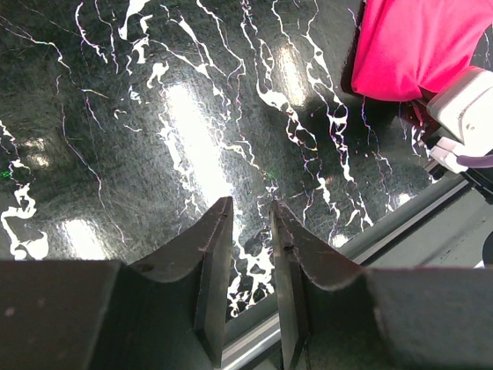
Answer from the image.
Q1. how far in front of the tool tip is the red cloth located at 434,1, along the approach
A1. about 27.5 centimetres

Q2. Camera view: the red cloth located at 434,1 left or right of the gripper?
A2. right

